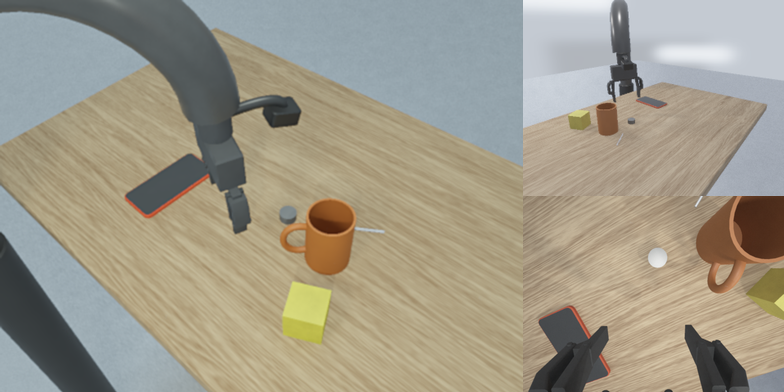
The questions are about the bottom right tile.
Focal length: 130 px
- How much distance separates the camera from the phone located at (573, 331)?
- roughly 21.9 centimeters
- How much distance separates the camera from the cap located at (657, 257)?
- roughly 18.1 centimeters
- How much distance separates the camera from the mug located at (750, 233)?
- roughly 16.5 centimeters
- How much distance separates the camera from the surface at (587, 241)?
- roughly 19.5 centimeters
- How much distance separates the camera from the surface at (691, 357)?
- roughly 22.9 centimeters
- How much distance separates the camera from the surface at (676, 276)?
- roughly 20.0 centimeters
